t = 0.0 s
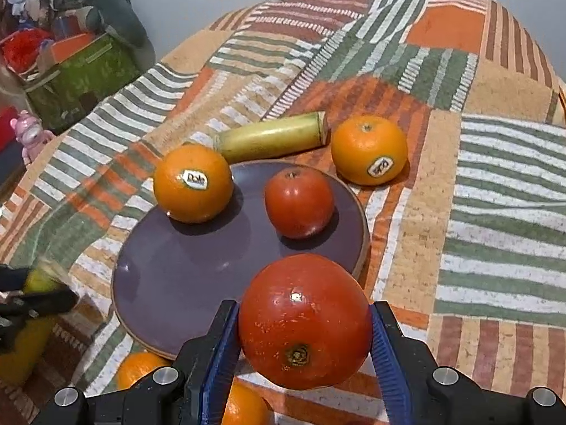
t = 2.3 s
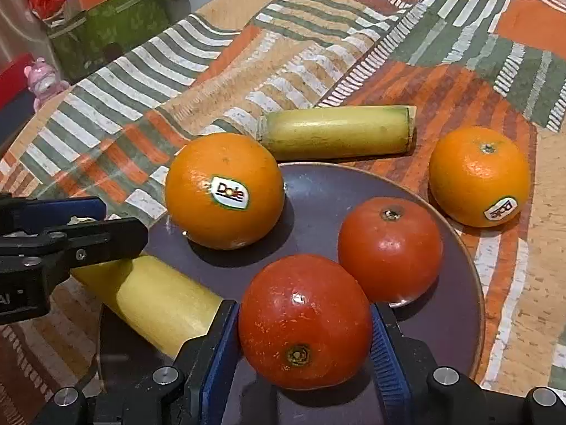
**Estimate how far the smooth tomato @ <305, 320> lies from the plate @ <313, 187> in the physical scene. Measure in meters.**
About 0.124 m apart.

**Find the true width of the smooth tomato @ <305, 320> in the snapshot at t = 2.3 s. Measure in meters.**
0.042 m or so.

